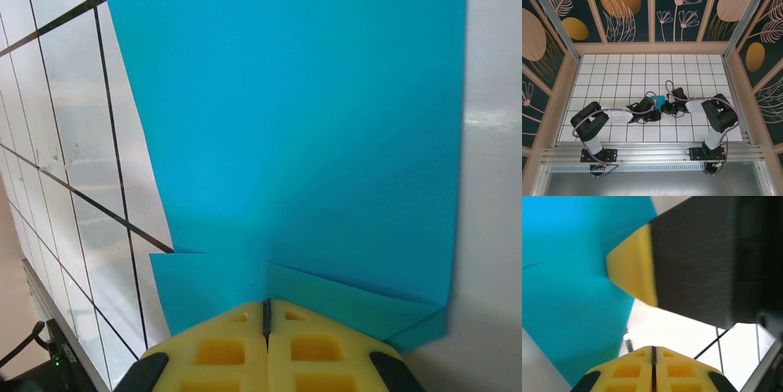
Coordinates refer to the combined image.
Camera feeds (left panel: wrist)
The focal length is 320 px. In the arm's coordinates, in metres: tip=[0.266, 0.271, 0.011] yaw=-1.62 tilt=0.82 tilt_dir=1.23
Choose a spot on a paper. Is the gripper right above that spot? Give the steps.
Paper: at (302, 147)
Going straight down, the gripper lands at: (273, 315)
Offset right in the picture ≈ 0.012 m
Offset up in the picture ≈ 0.049 m
Picture right, in the arm's axes = (cos(yaw), sin(yaw)) = (cos(-1.62), sin(-1.62)) = (-0.049, -0.999)
Picture up, in the arm's axes = (-sin(yaw), cos(yaw)) = (0.999, -0.049)
Move = offset right · picture right + offset up · picture up = 0.012 · (-0.049, -0.999) + 0.049 · (0.999, -0.049) = (0.048, -0.014) m
Target = tip + move = (0.266, 0.271) + (0.048, -0.014) = (0.314, 0.257) m
Distance to move = √(0.048² + (-0.014)²) = 0.050 m
Lined up (within 0.02 m)? 0.050 ≥ 0.02, so no
